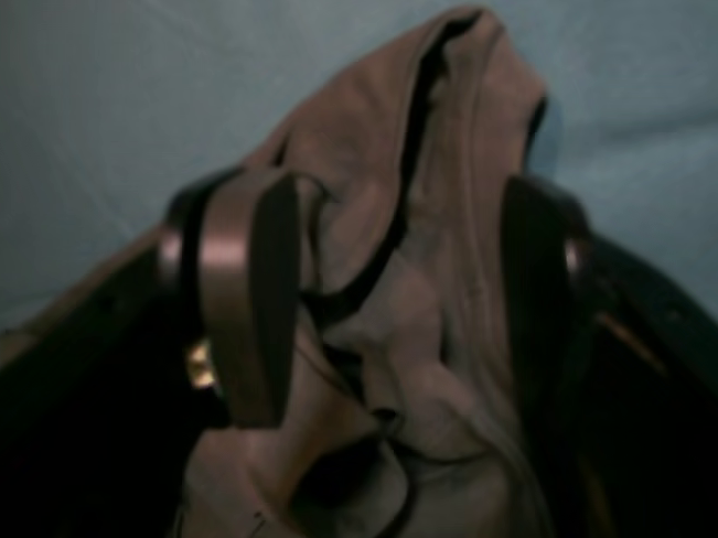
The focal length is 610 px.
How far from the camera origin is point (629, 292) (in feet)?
0.250

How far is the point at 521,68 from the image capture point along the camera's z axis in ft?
0.551

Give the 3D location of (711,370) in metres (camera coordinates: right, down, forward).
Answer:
(0.038, 0.011, 0.063)

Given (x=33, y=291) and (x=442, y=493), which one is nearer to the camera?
(x=442, y=493)

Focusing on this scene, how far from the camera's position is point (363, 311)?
0.213 m

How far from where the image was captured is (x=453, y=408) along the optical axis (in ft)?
0.610

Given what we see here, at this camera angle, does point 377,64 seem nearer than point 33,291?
Yes

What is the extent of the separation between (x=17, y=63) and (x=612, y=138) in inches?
17.77

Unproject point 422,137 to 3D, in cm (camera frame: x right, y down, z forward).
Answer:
(2.1, -4.2, 19.2)

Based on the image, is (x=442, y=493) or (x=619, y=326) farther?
(x=442, y=493)

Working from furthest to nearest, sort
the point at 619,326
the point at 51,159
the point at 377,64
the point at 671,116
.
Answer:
the point at 51,159, the point at 377,64, the point at 671,116, the point at 619,326

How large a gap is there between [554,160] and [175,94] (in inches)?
8.50

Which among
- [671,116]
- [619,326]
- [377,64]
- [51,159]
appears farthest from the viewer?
[51,159]

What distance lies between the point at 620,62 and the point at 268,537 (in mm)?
241

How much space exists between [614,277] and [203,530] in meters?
0.290

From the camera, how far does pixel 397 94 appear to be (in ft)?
0.618

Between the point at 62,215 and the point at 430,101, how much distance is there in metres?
0.329

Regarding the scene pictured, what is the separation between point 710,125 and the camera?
0.479 ft

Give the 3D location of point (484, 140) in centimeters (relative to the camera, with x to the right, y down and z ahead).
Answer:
(3.7, -3.8, 17.5)

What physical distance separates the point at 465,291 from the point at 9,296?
0.459m

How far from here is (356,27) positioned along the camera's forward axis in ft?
0.730

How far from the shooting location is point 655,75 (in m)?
0.153

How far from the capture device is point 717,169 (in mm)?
146
